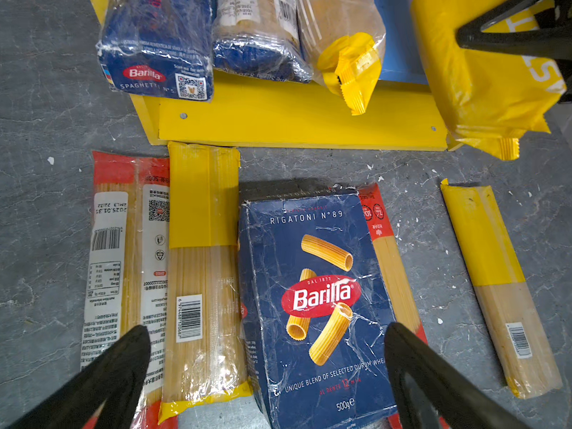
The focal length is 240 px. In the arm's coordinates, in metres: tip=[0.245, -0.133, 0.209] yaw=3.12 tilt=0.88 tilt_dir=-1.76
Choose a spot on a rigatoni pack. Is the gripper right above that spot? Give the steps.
Rigatoni pack: pixel (315, 296)
Spot straight below the gripper: (233, 325)
Offset right in the picture ≈ 0.079 m
Offset up in the picture ≈ 0.025 m
Picture right, in the arm's axes = (cos(yaw), sin(yaw)) = (cos(3.12), sin(3.12)) = (-1.000, 0.022)
Picture up, in the arm's axes = (-sin(yaw), cos(yaw)) = (-0.022, -1.000)
Move = offset right · picture right + offset up · picture up = 0.079 · (-1.000, 0.022) + 0.025 · (-0.022, -1.000) = (-0.080, -0.023) m
Goal = tip + move = (0.245, -0.133) + (-0.080, -0.023) = (0.165, -0.156) m
Length of the move = √((-0.080)² + (-0.023)²) = 0.083 m
Lined up (within 0.02 m)? 0.083 ≥ 0.02, so no
